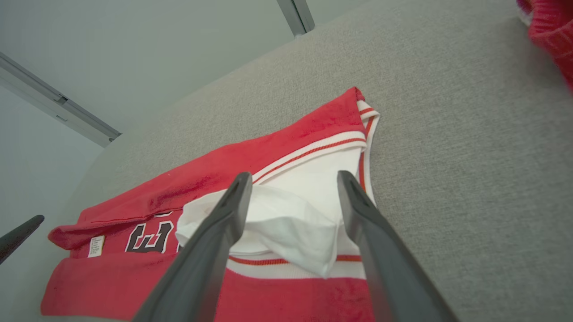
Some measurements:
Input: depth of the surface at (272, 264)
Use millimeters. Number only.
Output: 150
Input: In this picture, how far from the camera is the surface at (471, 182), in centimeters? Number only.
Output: 13.4
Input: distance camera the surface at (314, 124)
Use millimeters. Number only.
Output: 196
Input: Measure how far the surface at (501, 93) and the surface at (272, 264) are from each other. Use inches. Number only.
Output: 7.9
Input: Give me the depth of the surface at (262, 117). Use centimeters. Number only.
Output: 26.8
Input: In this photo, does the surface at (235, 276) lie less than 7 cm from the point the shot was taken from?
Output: No
